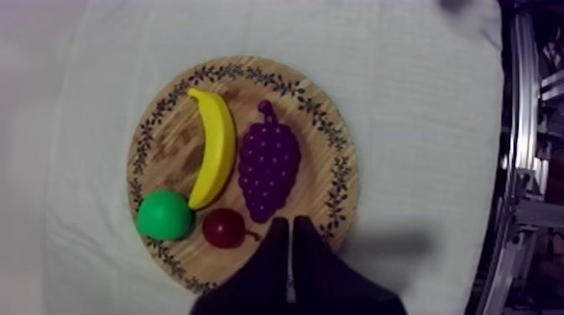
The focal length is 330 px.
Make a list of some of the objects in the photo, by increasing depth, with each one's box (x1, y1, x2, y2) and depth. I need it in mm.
- purple toy grapes: [238, 101, 301, 223], 350 mm
- red toy cherry: [202, 209, 247, 249], 370 mm
- green toy fruit: [136, 190, 195, 240], 377 mm
- yellow toy banana: [188, 88, 236, 209], 385 mm
- round wooden plate: [127, 57, 358, 293], 439 mm

